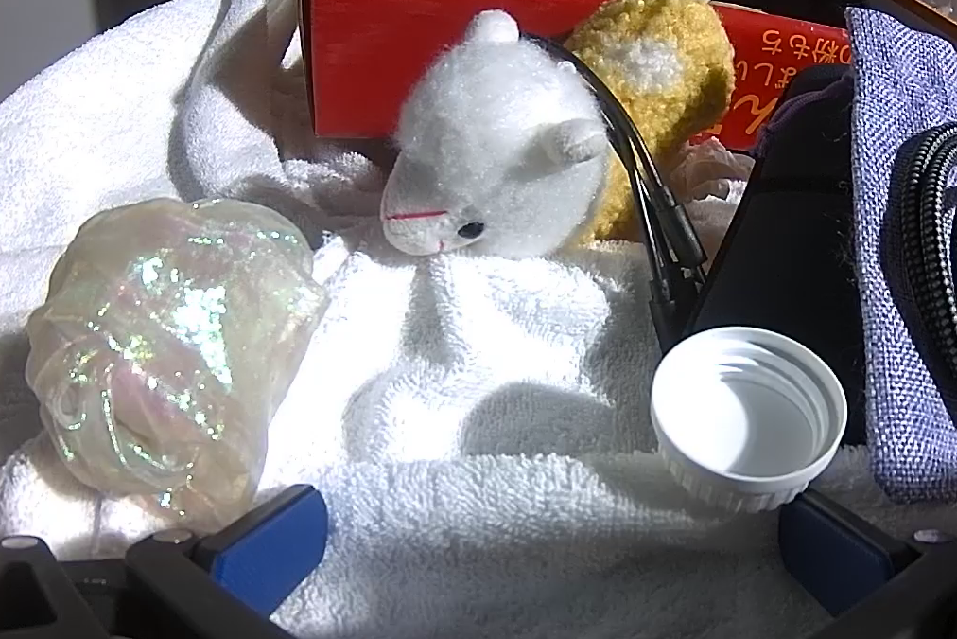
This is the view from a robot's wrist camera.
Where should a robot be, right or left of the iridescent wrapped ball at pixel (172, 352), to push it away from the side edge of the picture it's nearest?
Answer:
left
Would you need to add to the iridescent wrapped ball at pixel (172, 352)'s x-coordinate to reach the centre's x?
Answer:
yes
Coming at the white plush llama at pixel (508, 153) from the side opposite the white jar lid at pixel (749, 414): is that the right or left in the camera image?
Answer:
left
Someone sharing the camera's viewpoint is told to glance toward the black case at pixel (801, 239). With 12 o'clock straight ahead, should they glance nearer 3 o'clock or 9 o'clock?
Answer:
3 o'clock
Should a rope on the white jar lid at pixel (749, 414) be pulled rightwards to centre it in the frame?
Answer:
no
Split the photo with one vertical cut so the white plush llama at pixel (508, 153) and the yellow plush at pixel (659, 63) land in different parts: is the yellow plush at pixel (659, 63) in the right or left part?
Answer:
right
